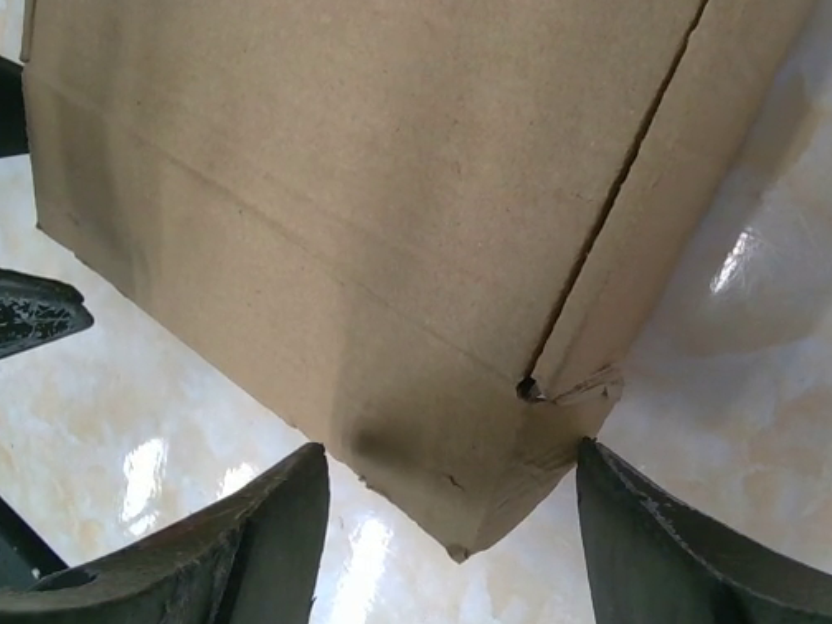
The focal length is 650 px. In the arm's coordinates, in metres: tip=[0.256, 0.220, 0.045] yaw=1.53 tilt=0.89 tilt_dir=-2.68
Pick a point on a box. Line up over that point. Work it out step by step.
Box: at (406, 193)
Where the gripper would land: (454, 456)
Error right in the image ≈ 0.003 m
Error up in the image ≈ 0.056 m
Image right, in the arm's axes = (cos(yaw), sin(yaw)) = (cos(1.53), sin(1.53)) = (0.041, 0.999)
Image up, in the arm's axes = (-sin(yaw), cos(yaw)) = (-0.999, 0.041)
Move = error right × image right + error up × image up = 0.003 × (0.041, 0.999) + 0.056 × (-0.999, 0.041) = (-0.056, 0.005) m
Goal = tip + move = (0.256, 0.220) + (-0.056, 0.005) = (0.200, 0.225) m
Length of the move = √((-0.056)² + 0.005²) = 0.056 m
Lined up already (within 0.02 m)? 0.056 ≥ 0.02, so no
